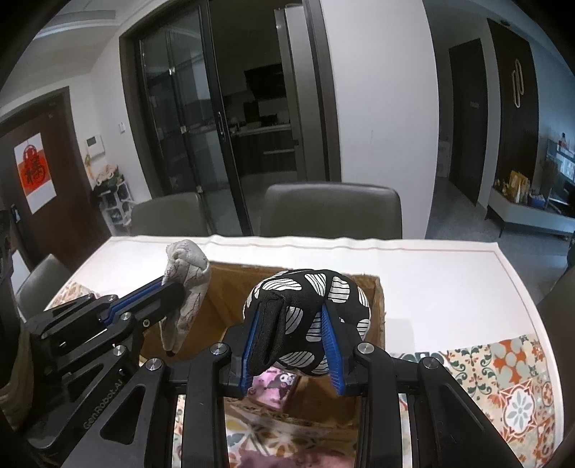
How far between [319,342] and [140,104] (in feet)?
6.669

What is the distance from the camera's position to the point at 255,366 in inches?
3.07

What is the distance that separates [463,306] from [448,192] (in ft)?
9.140

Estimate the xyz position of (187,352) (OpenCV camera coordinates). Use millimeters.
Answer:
(-137, 138, 249)

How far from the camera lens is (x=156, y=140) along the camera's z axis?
1399 mm

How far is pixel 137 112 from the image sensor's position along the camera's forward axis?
1.206 m

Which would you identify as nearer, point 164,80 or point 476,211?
point 164,80

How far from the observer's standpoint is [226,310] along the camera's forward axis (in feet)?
1.011

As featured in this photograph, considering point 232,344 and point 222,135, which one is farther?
point 222,135

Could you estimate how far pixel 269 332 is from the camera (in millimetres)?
92

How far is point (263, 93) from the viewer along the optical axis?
2.734 m

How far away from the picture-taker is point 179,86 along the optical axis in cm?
112.1

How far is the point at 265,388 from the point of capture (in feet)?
0.756

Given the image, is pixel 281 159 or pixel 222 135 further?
pixel 281 159

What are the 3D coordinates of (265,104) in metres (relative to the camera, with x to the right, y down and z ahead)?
(-0.382, -2.203, 2.876)

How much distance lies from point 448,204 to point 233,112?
3.352 metres

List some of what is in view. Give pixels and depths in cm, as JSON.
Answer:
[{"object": "black-and-white patterned mitt", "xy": [309, 306], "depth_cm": 11.2}, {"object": "counter", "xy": [449, 281], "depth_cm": 35.8}]

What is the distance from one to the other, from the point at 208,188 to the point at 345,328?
1.750 m
